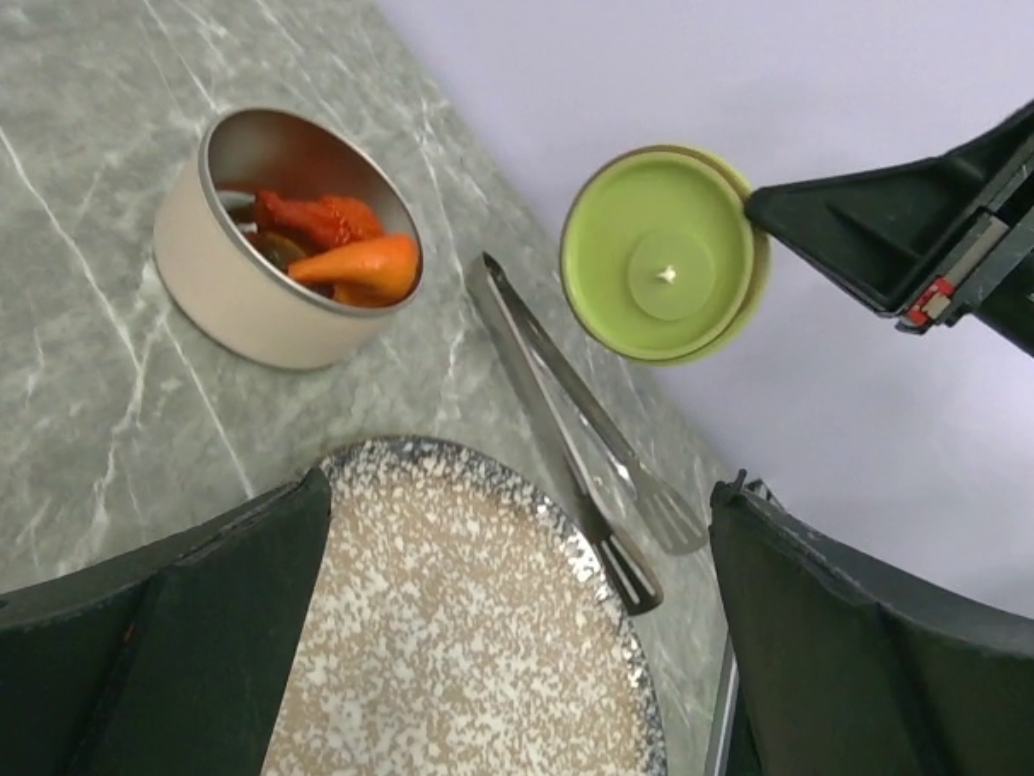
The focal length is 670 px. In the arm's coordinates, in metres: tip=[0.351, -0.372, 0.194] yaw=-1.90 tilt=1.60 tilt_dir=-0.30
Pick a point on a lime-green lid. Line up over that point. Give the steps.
Lime-green lid: pixel (662, 256)
Spot straight below the gripper: (202, 682)
Gap right in the picture ≈ 0.100 m
Gap up in the picture ≈ 0.200 m
Picture right, in the arm's axes = (cos(yaw), sin(yaw)) = (cos(-1.90), sin(-1.90)) = (-0.323, -0.946)
Picture up, in the arm's axes = (-sin(yaw), cos(yaw)) = (0.946, -0.323)
Move = gap right × picture right + gap up × picture up = 0.100 × (-0.323, -0.946) + 0.200 × (0.946, -0.323) = (0.157, -0.159) m
Target = tip + move = (0.351, -0.372) + (0.157, -0.159) = (0.508, -0.531) m
Length of the move = √(0.157² + (-0.159)²) = 0.223 m
Lined up already (within 0.02 m)? 0.223 ≥ 0.02, so no
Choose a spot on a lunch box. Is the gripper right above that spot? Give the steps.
Lunch box: pixel (282, 248)
Spot straight below the gripper: (202, 682)
Gap right in the picture ≈ -0.046 m, ignoring height (the point only appears right of the landing spot because of the viewpoint)
Gap up in the picture ≈ 0.167 m
Picture right, in the arm's axes = (cos(yaw), sin(yaw)) = (cos(-1.90), sin(-1.90)) = (-0.323, -0.946)
Picture up, in the arm's axes = (-sin(yaw), cos(yaw)) = (0.946, -0.323)
Move = gap right × picture right + gap up × picture up = -0.046 × (-0.323, -0.946) + 0.167 × (0.946, -0.323) = (0.173, -0.010) m
Target = tip + move = (0.351, -0.372) + (0.173, -0.010) = (0.524, -0.382) m
Length of the move = √(0.173² + (-0.010)²) = 0.173 m
Lined up (within 0.02 m)? 0.173 ≥ 0.02, so no
